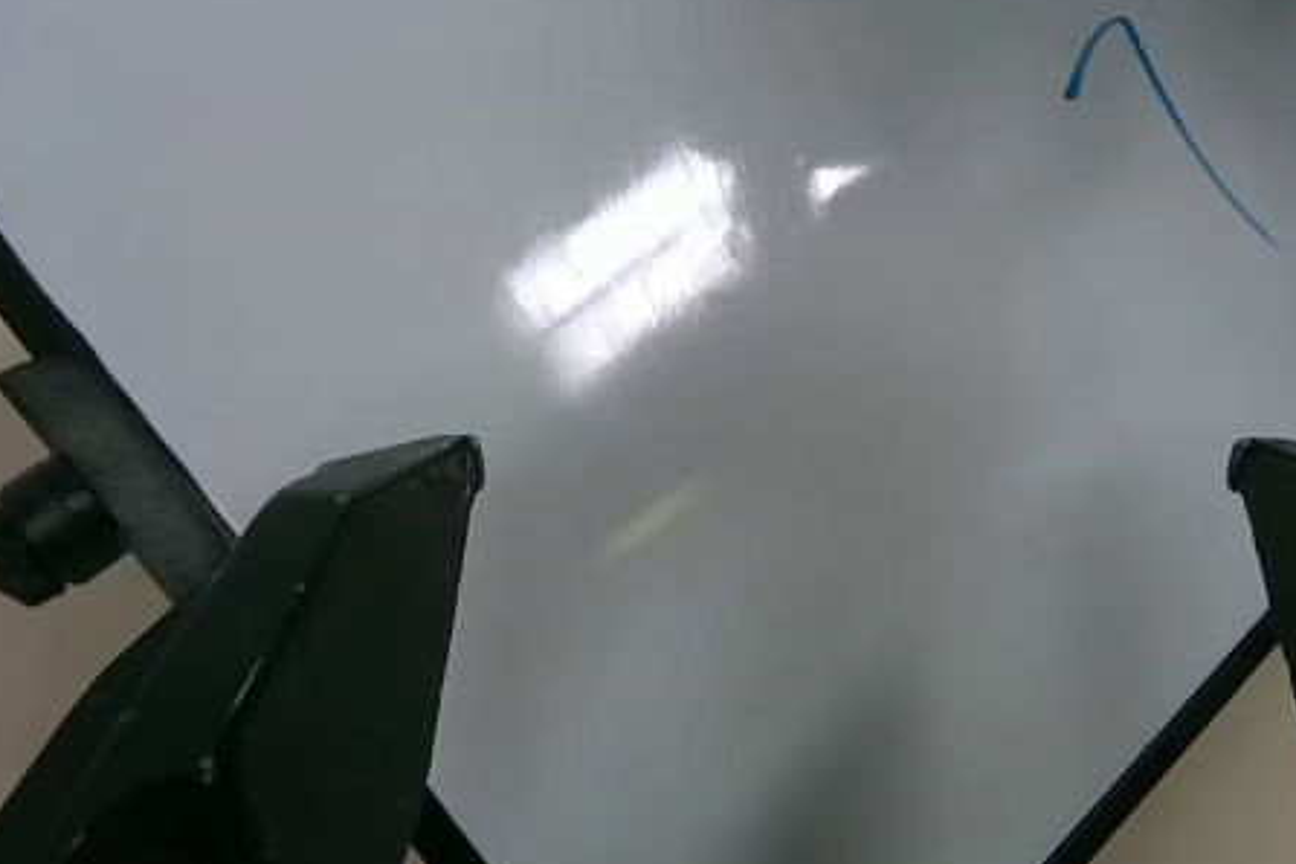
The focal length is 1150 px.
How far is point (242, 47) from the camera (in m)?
0.132
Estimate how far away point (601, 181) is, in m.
0.145
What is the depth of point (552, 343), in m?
0.138
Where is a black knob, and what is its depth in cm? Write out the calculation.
Pixel: (50, 534)
Edge pixels: (5, 484), (70, 581)
Size in the image = √((70 − 5)² + (581 − 484)²) = 117 px
True size ≈ 1.1 cm
Depth = focal length × true size ÷ size in the image = 1150 × 1.1 ÷ 117 = 10.8 cm
